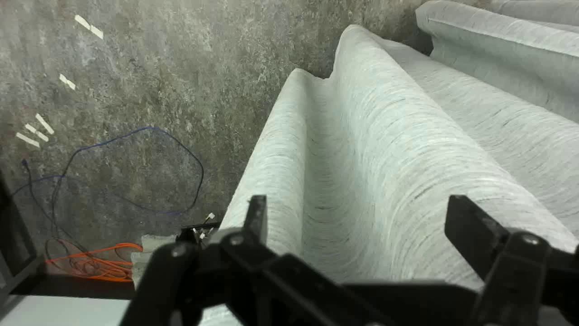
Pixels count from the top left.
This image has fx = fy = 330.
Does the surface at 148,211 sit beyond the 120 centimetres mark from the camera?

yes

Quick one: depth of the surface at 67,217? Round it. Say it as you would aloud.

one hundred seventy-one centimetres

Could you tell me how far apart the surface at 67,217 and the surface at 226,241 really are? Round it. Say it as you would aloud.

one hundred ninety-seven centimetres

